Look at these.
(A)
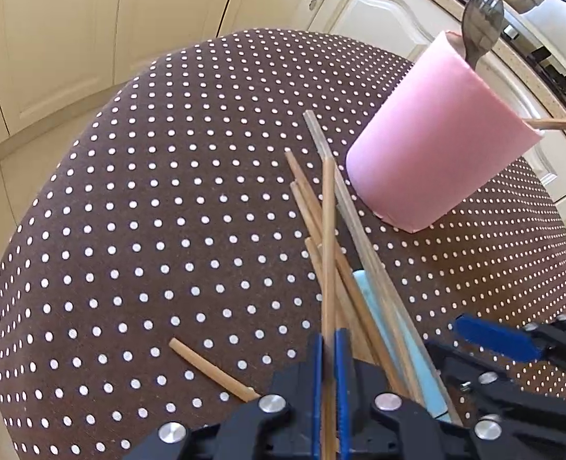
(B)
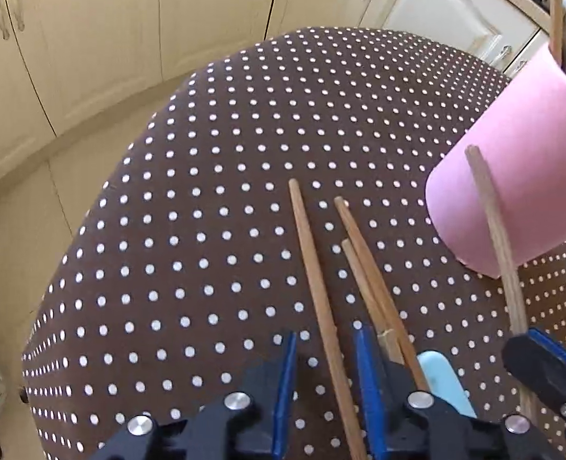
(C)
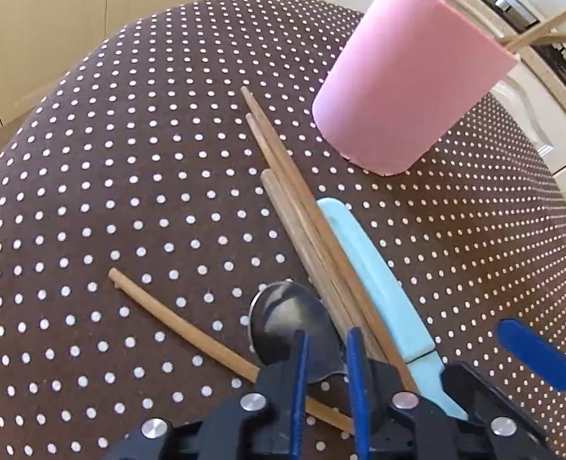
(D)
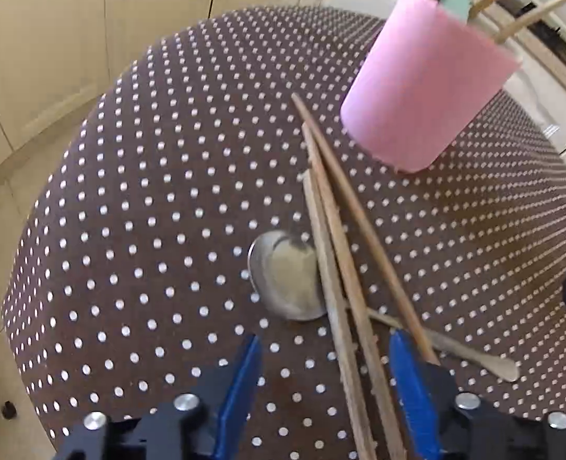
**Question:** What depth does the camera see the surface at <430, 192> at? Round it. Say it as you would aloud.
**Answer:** Twenty-one centimetres

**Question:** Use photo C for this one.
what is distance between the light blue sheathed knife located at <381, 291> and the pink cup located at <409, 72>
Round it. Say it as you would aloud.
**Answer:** Eleven centimetres

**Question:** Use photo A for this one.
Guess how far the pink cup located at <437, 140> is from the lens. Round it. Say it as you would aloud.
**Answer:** Fifteen centimetres

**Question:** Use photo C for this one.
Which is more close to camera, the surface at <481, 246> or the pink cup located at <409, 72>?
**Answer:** The pink cup located at <409, 72>

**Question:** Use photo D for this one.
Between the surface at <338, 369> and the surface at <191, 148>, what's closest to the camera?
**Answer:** The surface at <338, 369>

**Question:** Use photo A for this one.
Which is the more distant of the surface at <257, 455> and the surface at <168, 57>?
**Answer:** The surface at <168, 57>

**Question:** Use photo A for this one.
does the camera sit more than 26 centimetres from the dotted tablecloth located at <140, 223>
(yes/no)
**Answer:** No

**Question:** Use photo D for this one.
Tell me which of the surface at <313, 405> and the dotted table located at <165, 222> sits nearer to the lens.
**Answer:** The surface at <313, 405>

